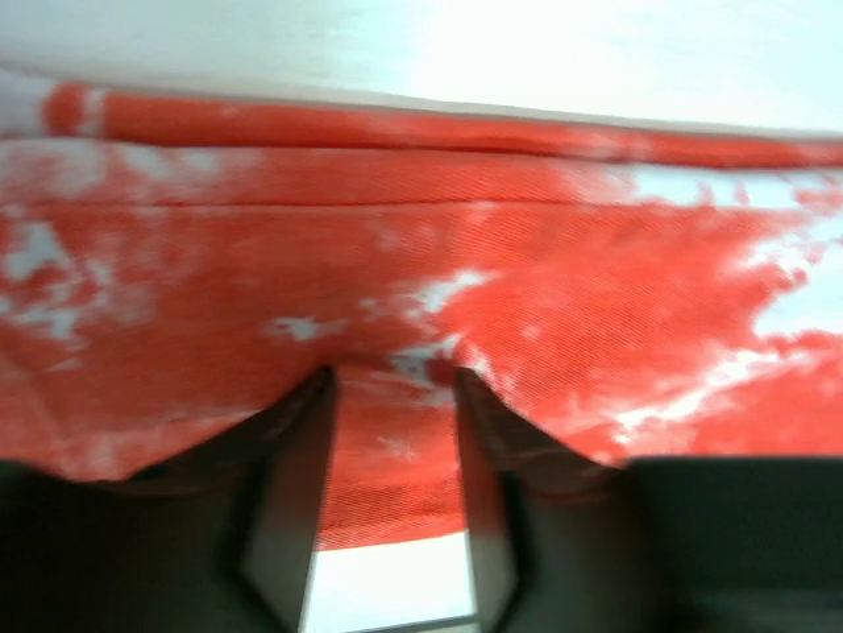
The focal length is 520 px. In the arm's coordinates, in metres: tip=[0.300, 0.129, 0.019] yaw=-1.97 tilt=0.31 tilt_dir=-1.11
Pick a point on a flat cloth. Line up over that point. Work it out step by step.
Flat cloth: at (527, 264)
Spot straight below the gripper: (392, 379)
Error right in the image ≈ 0.032 m
Error up in the image ≈ 0.040 m
Image right, in the arm's axes = (cos(yaw), sin(yaw)) = (cos(-1.97), sin(-1.97)) = (-0.389, -0.921)
Image up, in the arm's axes = (-sin(yaw), cos(yaw)) = (0.921, -0.389)
Move = error right * image right + error up * image up = 0.032 * (-0.389, -0.921) + 0.040 * (0.921, -0.389) = (0.024, -0.045) m
New position = tip + move = (0.300, 0.129) + (0.024, -0.045) = (0.324, 0.084) m
Length of the move = sqrt(0.024^2 + (-0.045)^2) = 0.051 m
Lined up already (within 0.02 m)? 0.051 >= 0.02, so no
